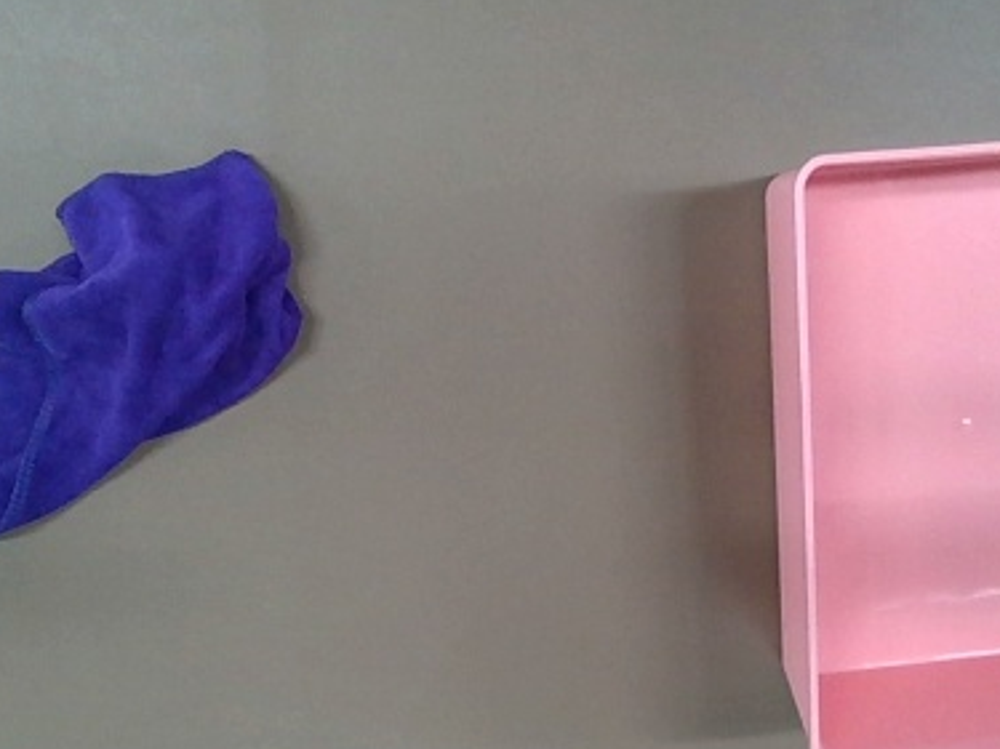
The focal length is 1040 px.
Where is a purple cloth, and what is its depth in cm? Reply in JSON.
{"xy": [121, 345], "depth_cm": 53.1}
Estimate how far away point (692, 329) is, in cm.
57.9
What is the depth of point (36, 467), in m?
0.558
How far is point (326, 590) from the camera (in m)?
0.608
